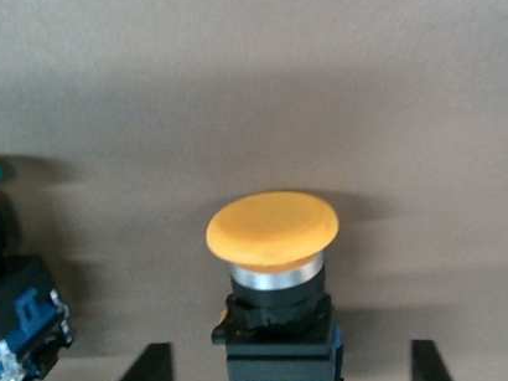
To line the gripper up with the yellow-orange button @ (271, 308), it should move 0.5 cm left and 2.6 cm up.
The estimated depth of the yellow-orange button @ (271, 308) from the camera is 13.9 cm.
